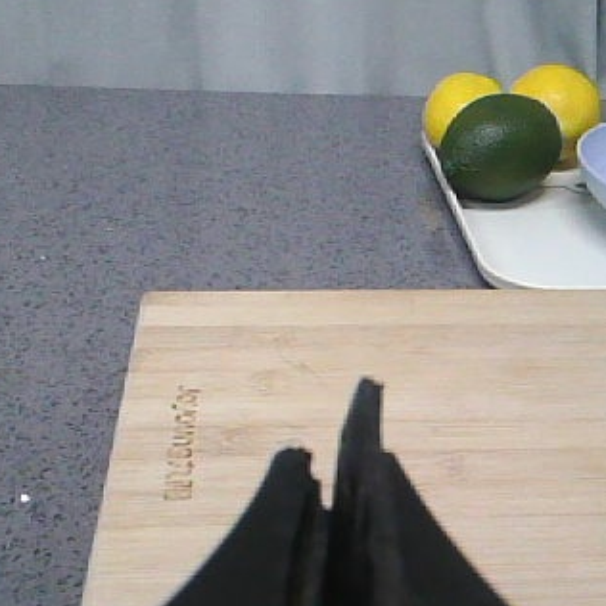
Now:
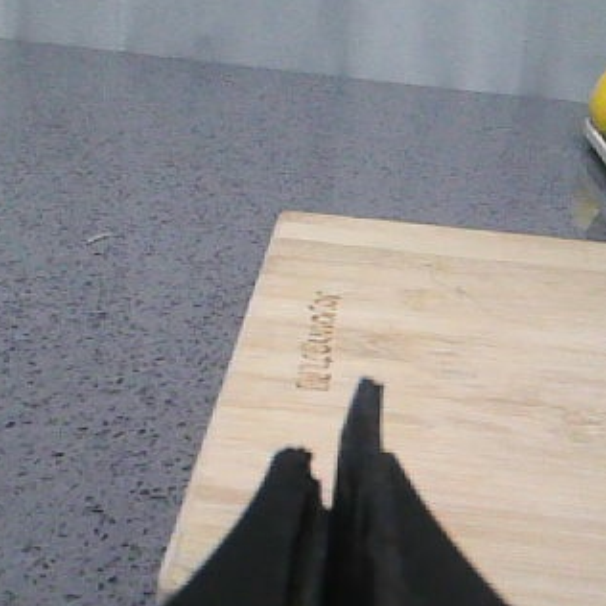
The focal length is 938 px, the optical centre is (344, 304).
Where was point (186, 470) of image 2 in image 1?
[78, 587]
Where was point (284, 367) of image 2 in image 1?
[153, 478]
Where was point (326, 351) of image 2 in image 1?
[189, 455]
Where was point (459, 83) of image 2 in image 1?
[309, 87]
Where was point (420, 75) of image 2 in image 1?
[272, 83]
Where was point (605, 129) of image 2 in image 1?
[437, 146]
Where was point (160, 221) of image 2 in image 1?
[33, 306]
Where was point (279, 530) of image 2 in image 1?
on the gripper
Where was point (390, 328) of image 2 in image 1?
[242, 420]
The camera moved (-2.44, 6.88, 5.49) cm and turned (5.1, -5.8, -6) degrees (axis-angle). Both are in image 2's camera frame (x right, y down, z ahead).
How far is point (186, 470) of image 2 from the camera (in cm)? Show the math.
Same point in image 1: (78, 587)
Lens distortion: small
With the camera's turn undone = (78, 587) rotated by (-5.1, 5.8, 6) degrees = (139, 647)
Shift in y = 647 − 470 = 177 px
Pixels from centre = 647 − 304 = 343 px
Depth = (focal length × move down − pixels from centre × move ahead) ÷ shift = (938 × 6.88 − 343 × 5.49) ÷ 177 = (6453.44 − 1883.07) ÷ 177 = 4570.37 ÷ 177 = 25.8 cm
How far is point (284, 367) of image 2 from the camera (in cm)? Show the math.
Same point in image 1: (153, 478)
Lens distortion: small
With the camera's turn undone = (153, 478) rotated by (-5.1, 5.8, 6) degrees = (226, 546)
Shift in y = 546 − 367 = 179 px
Pixels from centre = 546 − 304 = 242 px
Depth = (focal length × move down − pixels from centre × move ahead) ÷ shift = (938 × 6.88 − 242 × 5.49) ÷ 179 = (6453.44 − 1328.58) ÷ 179 = 5124.86 ÷ 179 = 28.6 cm
